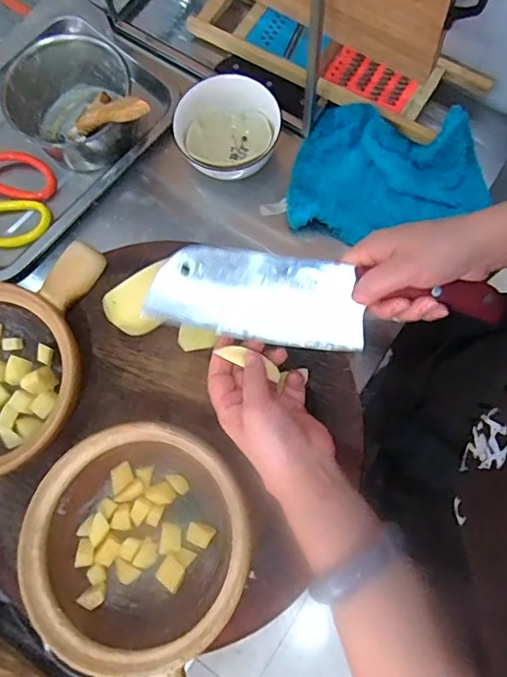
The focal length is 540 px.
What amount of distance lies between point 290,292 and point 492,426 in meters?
0.18

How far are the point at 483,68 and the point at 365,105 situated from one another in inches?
5.47

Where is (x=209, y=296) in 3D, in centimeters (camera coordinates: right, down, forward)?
(-3.5, -3.5, 43.4)

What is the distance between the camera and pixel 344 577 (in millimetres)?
357

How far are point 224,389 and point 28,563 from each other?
19.9 centimetres

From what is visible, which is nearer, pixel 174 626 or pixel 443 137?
pixel 174 626

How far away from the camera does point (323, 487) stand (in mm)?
378

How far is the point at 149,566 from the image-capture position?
0.47 metres

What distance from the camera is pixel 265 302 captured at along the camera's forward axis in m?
0.43

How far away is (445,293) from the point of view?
16.26 inches

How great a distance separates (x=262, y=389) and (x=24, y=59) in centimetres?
44.8

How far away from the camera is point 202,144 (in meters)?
0.57

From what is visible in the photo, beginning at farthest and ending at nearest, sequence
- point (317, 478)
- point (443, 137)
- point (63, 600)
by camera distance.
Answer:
point (443, 137) → point (63, 600) → point (317, 478)

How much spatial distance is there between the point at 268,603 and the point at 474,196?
0.46 meters

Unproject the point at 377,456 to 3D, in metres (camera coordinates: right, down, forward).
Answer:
(0.113, 0.107, 0.496)

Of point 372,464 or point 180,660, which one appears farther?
point 372,464

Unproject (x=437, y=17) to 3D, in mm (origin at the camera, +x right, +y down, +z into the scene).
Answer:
(142, -246, 391)

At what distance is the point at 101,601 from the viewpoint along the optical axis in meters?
0.45

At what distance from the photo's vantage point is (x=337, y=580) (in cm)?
35.9

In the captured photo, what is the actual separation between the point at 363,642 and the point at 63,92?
0.62 meters

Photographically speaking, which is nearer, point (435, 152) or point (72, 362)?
point (72, 362)

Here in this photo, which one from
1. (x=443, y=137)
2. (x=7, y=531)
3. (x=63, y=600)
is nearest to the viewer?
(x=63, y=600)

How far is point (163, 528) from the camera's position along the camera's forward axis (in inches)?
18.82
